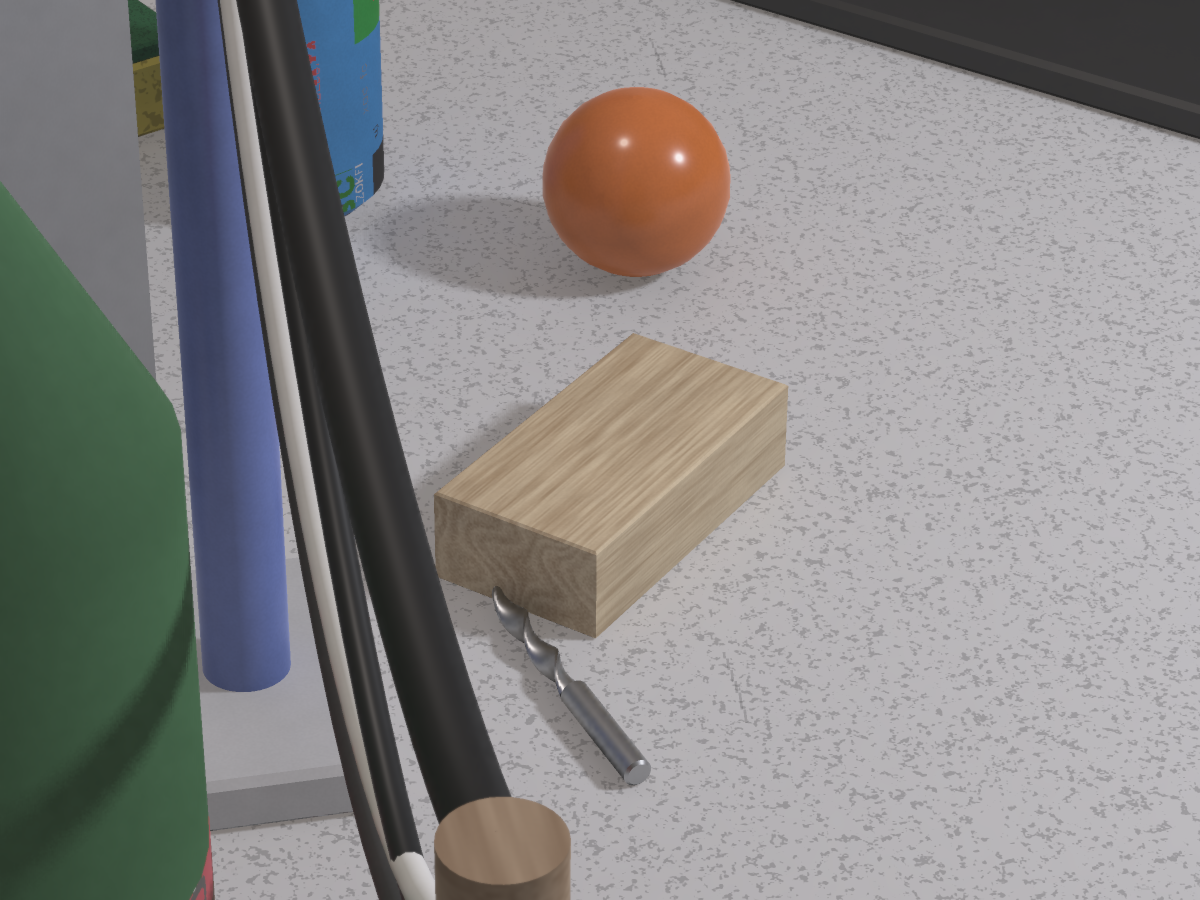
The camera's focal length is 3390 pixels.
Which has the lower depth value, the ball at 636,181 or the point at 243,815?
That would be the point at 243,815.
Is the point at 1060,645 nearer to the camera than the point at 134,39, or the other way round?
The point at 1060,645 sits closer.
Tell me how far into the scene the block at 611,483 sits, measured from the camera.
Roughly 88.5 centimeters from the viewpoint.
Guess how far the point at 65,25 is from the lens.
85.1 centimeters, roughly.
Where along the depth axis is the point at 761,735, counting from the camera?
84.0 centimeters, roughly.
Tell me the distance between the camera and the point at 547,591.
It's 87.4 centimeters away.
